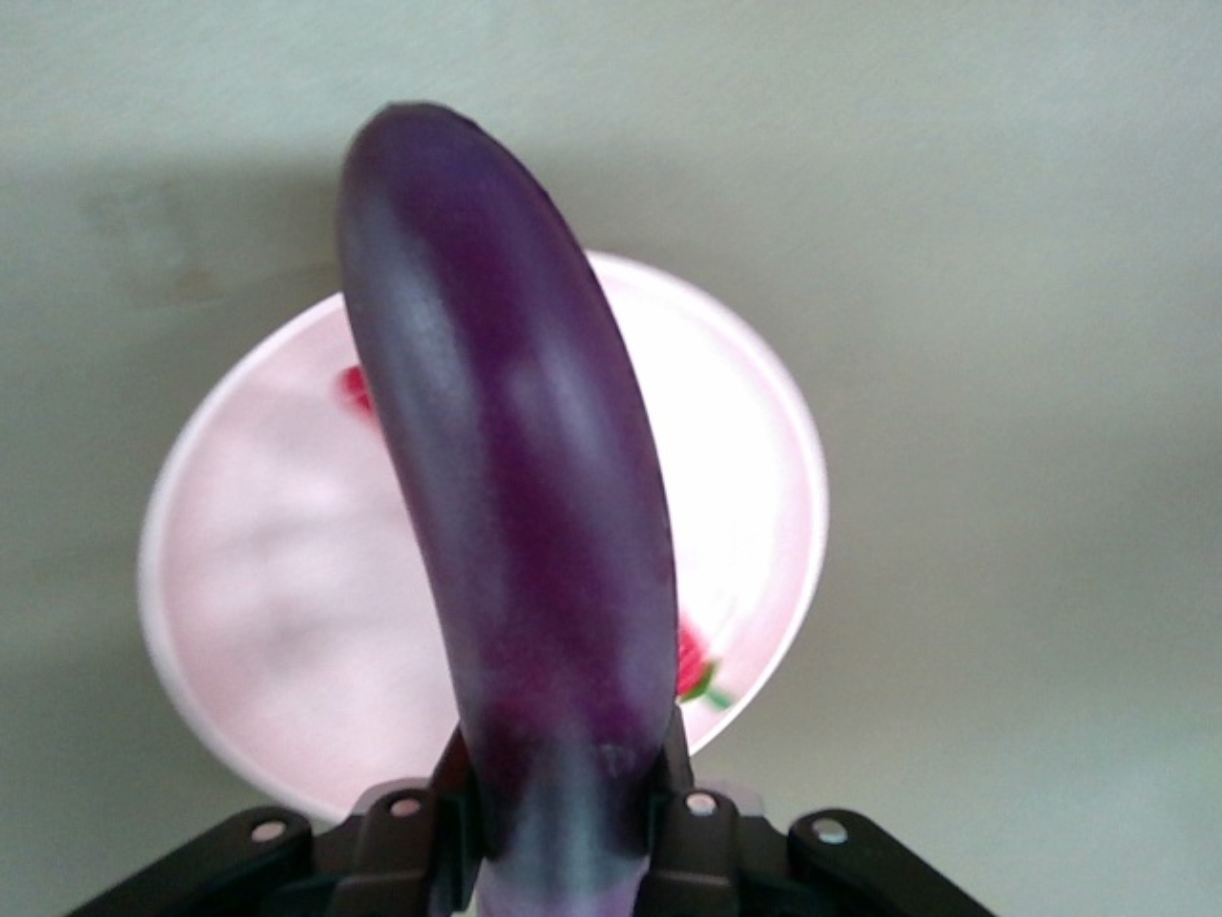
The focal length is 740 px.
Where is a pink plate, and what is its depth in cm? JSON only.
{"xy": [287, 606], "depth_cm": 21.9}
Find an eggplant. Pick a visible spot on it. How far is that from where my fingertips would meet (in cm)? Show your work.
Where the fingertips would meet: at (570, 746), depth ≈ 16.4 cm
Eggplant: at (489, 344), depth ≈ 9.1 cm
Forward = object depth - fingertip depth = 9.1 - 16.4 = -7.3 cm
Right of the fingertips ≈ -0.5 cm
Down from the fingertips ≈ -7.7 cm
Straight-line distance = sqrt(forward^2 + right^2 + down^2) = sqrt((-7.3)^2 + (-0.5)^2 + (-7.7)^2) = 10.6 cm
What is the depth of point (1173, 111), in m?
0.253
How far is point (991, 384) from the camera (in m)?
0.277
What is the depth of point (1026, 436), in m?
0.292
